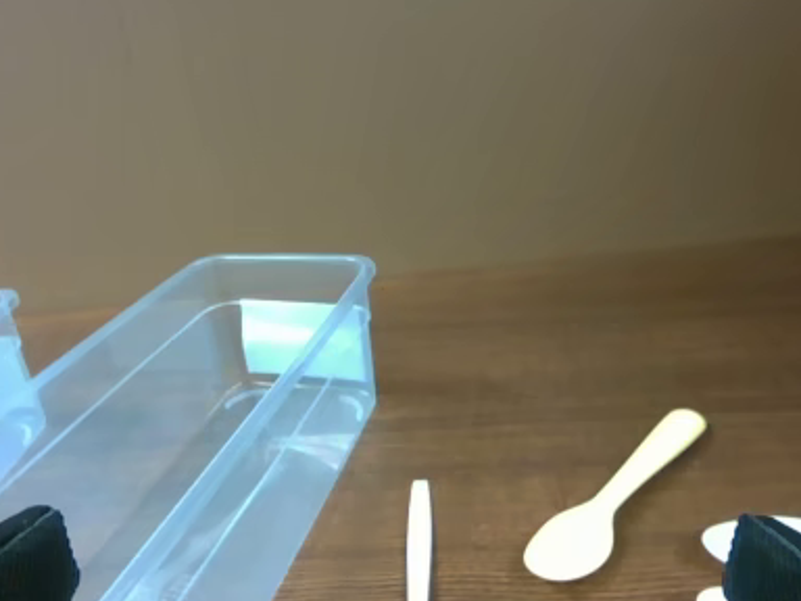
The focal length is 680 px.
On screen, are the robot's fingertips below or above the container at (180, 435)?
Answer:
Below
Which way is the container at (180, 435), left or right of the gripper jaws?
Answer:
Left
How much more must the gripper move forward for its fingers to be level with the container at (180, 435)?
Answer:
27.7 centimetres
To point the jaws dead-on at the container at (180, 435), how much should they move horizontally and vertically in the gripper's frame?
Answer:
13.9 centimetres to the left and 18.5 centimetres down
